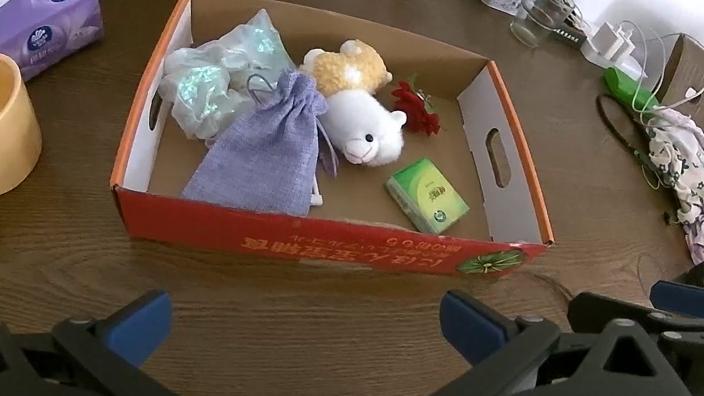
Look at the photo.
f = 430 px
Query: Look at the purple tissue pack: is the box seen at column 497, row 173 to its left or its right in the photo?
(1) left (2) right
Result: (2)
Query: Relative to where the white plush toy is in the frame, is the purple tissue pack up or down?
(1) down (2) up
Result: (2)
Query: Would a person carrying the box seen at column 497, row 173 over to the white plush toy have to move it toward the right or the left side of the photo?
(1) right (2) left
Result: (2)
